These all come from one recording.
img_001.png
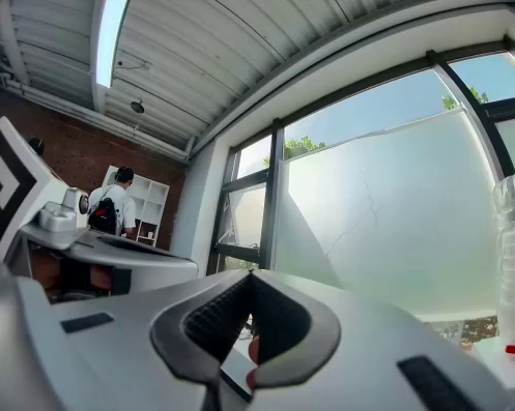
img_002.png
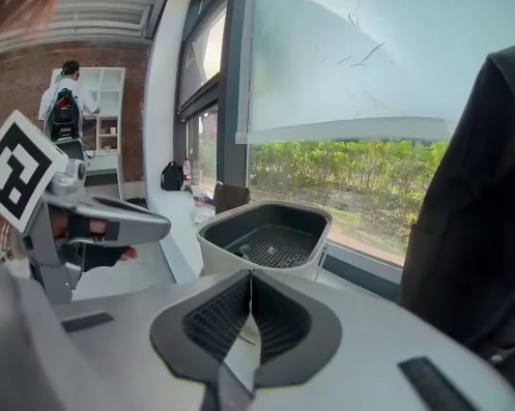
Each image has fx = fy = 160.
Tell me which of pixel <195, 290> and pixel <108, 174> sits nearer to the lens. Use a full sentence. Looking at pixel <195, 290> and pixel <108, 174>, the camera sits closer to pixel <195, 290>.
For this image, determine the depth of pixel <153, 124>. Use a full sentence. Pixel <153, 124> lies at roughly 1.09 m from the camera.
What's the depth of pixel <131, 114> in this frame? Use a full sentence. Seen from the camera, pixel <131, 114> lies at a depth of 1.63 m.
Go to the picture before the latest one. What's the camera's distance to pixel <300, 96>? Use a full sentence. Measured from the camera, pixel <300, 96> is 1.30 m away.
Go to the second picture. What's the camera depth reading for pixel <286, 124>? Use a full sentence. Pixel <286, 124> lies at roughly 0.50 m from the camera.
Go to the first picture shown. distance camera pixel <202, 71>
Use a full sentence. In camera coordinates, pixel <202, 71> has a depth of 1.35 m.
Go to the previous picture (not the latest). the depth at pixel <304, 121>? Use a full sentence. Pixel <304, 121> sits 1.48 m from the camera.
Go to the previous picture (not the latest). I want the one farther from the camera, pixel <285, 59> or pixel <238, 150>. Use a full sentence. Comparing pixel <238, 150> and pixel <285, 59>, the more distant object is pixel <238, 150>.
